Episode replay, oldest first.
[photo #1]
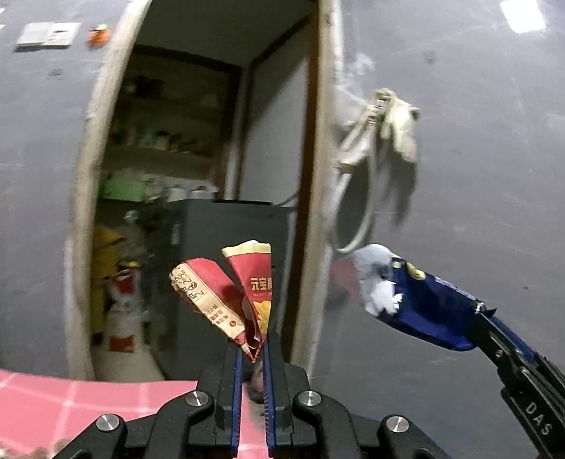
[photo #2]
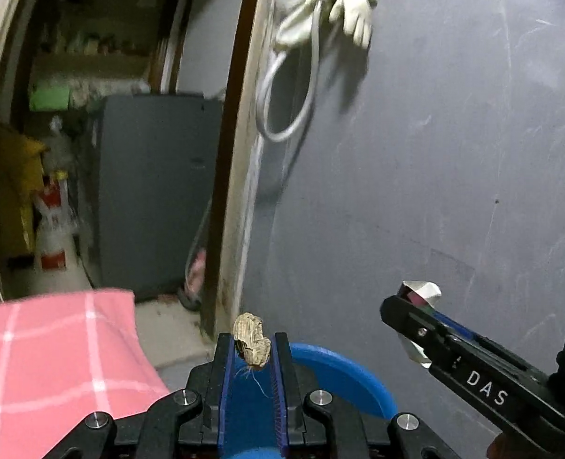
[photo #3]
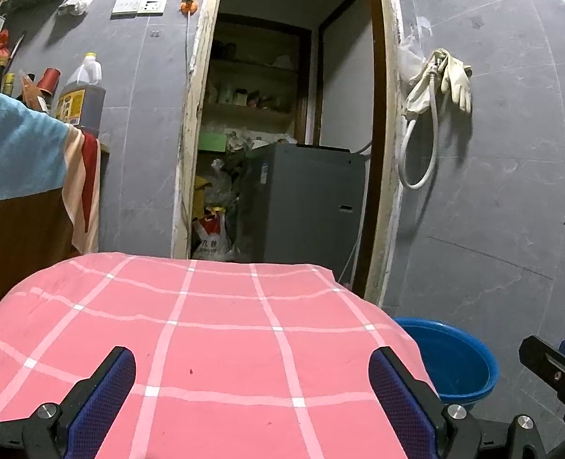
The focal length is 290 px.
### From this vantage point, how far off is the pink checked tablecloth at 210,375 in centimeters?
In camera coordinates, the pink checked tablecloth at 210,375 has a depth of 19.2cm.

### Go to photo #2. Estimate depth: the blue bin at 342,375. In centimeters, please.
The blue bin at 342,375 is at a depth of 38.1cm.

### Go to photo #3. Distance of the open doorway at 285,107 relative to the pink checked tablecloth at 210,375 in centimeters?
Taking depth into account, the pink checked tablecloth at 210,375 and the open doorway at 285,107 are 220.9cm apart.

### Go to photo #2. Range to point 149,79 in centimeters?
The depth of point 149,79 is 156.5cm.

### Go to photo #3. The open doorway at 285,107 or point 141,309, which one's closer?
Of point 141,309 and the open doorway at 285,107, the lower depth value goes to point 141,309.

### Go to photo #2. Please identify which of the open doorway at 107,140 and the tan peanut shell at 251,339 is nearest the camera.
For the open doorway at 107,140 versus the tan peanut shell at 251,339, closer to the camera is the tan peanut shell.

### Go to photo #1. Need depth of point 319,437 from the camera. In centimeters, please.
Point 319,437 appears at a camera distance of 5.8cm.

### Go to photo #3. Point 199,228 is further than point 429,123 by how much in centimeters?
The extra depth of point 199,228 over point 429,123 is 78.9cm.

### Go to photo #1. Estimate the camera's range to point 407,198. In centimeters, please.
Along the camera's viewing axis, point 407,198 is 81.0cm out.

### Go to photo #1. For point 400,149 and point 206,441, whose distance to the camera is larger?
Of point 400,149 and point 206,441, the camera is farther from point 400,149.

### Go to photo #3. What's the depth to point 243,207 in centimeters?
The distance from the camera to point 243,207 is 159.2cm.

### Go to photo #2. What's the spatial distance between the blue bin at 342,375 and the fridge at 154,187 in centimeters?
Between the blue bin at 342,375 and the fridge at 154,187, the distance is 91.1cm.

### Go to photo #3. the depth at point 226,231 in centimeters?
Measured from the camera, point 226,231 is 173.9cm away.

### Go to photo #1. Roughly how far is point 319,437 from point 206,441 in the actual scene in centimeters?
The direct distance between point 319,437 and point 206,441 works out to 2.9cm.

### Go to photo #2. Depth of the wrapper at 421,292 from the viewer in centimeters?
The camera depth at the wrapper at 421,292 is 17.6cm.

